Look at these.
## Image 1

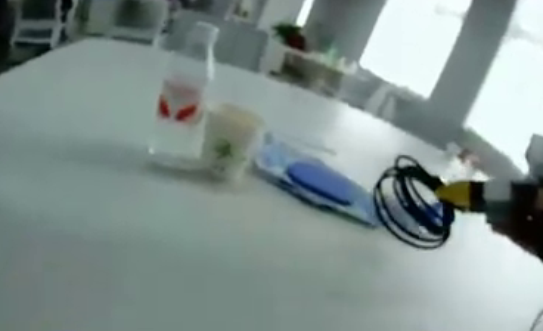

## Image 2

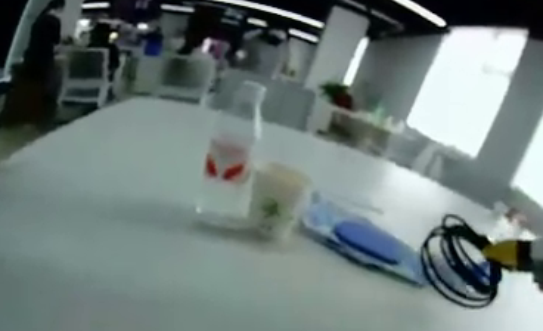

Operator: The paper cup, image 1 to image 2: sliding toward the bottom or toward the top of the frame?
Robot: toward the bottom
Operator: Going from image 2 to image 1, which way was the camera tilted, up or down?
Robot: down
